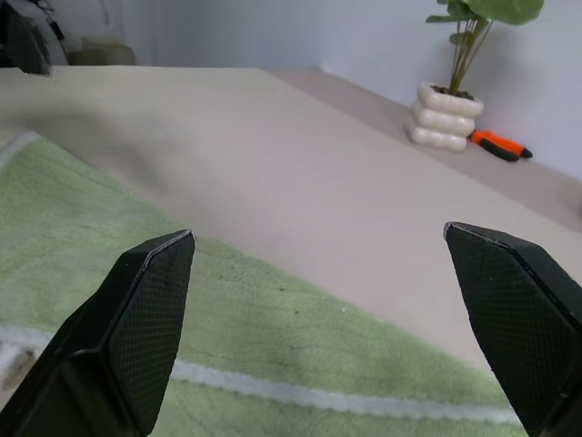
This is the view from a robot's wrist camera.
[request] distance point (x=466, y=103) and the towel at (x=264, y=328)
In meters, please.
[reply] Roughly 0.469 meters
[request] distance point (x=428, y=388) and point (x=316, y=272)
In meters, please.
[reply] Roughly 0.101 meters
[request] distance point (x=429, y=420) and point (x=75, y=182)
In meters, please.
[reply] Roughly 0.289 meters
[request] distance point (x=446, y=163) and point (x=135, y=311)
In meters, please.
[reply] Roughly 0.515 meters
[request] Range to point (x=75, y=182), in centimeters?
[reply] Roughly 27.9 centimeters
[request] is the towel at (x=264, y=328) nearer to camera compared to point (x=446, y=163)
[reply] Yes
